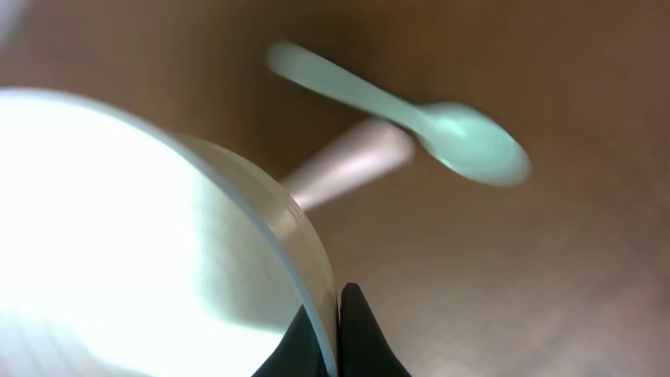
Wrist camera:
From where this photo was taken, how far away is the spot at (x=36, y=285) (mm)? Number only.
120
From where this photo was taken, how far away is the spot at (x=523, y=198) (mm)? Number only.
191
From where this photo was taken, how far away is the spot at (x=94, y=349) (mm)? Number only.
123
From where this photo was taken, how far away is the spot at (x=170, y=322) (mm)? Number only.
125
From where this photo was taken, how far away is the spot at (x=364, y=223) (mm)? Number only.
220
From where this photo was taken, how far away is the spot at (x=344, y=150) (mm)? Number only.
224
